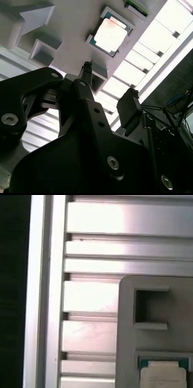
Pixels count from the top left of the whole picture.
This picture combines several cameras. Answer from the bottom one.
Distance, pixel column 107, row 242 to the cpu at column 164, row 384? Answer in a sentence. As the crow flies, pixel column 107, row 242 to the cpu at column 164, row 384 is 14.9 cm.
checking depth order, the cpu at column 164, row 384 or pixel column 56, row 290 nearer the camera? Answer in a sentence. Comparing the cpu at column 164, row 384 and pixel column 56, row 290, the smaller distance from the camera belongs to the cpu at column 164, row 384.
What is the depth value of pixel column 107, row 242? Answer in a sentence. In camera coordinates, pixel column 107, row 242 has a depth of 31.5 cm.
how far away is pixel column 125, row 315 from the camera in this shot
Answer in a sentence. Measured from the camera, pixel column 125, row 315 is 30.3 cm away.
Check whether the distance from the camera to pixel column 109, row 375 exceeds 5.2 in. yes
